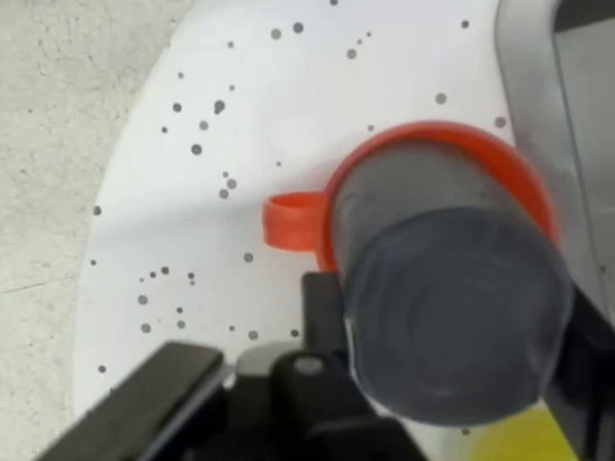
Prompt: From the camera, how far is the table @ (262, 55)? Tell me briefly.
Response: 23.1 cm, roughly.

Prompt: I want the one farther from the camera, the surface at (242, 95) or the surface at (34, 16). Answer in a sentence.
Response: The surface at (34, 16) sits farther back.

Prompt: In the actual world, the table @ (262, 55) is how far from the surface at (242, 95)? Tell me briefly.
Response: Somewhere around 1.3 cm.

